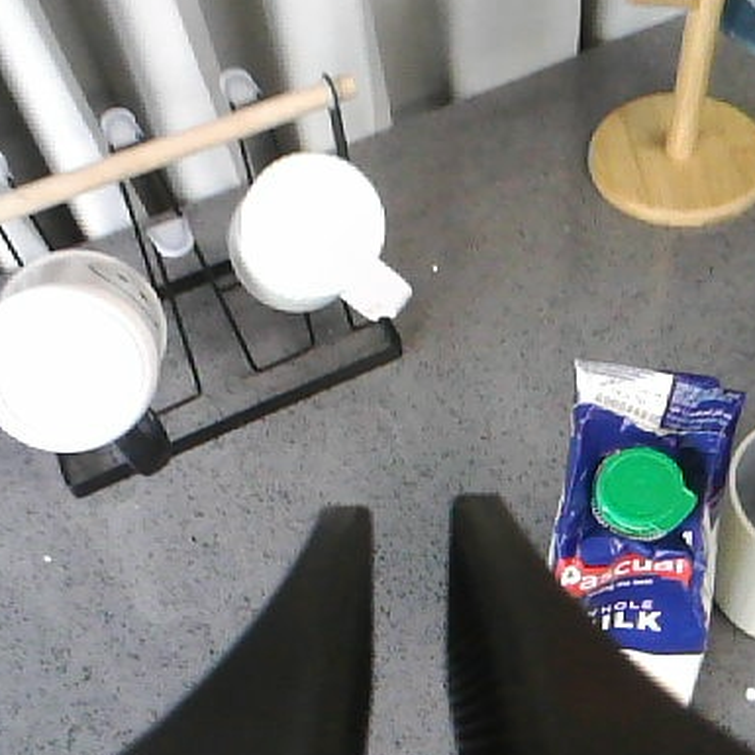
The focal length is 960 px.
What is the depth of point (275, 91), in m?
0.74
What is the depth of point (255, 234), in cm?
51.5
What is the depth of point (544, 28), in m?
0.79
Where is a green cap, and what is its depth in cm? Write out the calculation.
Location: (644, 499)
Endpoints: (604, 459), (674, 529)
Span in pixels = √((674 − 604)² + (529 − 459)²) = 99 px
Physical span ≈ 3.5 cm
Depth = focal length × physical span / span in pixels = 960 × 3.5 / 99 = 33.9 cm
